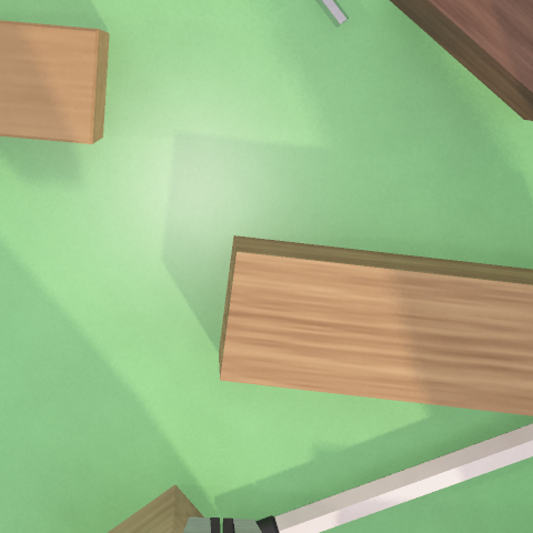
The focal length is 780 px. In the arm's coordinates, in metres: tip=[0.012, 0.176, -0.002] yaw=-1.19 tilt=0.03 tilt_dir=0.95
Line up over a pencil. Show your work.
Pencil: pixel (462, 464)
Going straight down, the gripper lands at: (217, 424)
Gap right in the picture ~ 0.069 m
Gap up in the picture ~ -0.005 m
Picture right, in the arm's axes = (cos(yaw), sin(yaw)) = (cos(-1.19), sin(-1.19)) = (0.372, -0.928)
Picture up, in the arm's axes = (-sin(yaw), cos(yaw)) = (0.928, 0.372)
Move = gap right * picture right + gap up * picture up = 0.069 * (0.372, -0.928) + (-0.005) * (0.928, 0.372) = (0.021, -0.066) m
Goal = tip + move = (0.012, 0.176) + (0.021, -0.066) = (0.033, 0.110) m
Distance to move = sqrt(0.021**2 + (-0.066)**2) = 0.069 m
Lined up before moving (within 0.02 m)? 0.069 >= 0.02, so no
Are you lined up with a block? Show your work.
Block: pixel (402, 327)
Going straight down, the gripper lands at: (217, 424)
Gap right in the picture ~ 0.044 m
Gap up in the picture ~ 0.038 m
Picture right, in the arm's axes = (cos(yaw), sin(yaw)) = (cos(-1.19), sin(-1.19)) = (0.372, -0.928)
Picture up, in the arm's axes = (-sin(yaw), cos(yaw)) = (0.928, 0.372)
Move = gap right * picture right + gap up * picture up = 0.044 * (0.372, -0.928) + 0.038 * (0.928, 0.372) = (0.052, -0.027) m
Goal = tip + move = (0.012, 0.176) + (0.052, -0.027) = (0.064, 0.149) m
Distance to move = sqrt(0.052**2 + (-0.027)**2) = 0.059 m
Lined up (within 0.02 m)? 0.059 >= 0.02, so no
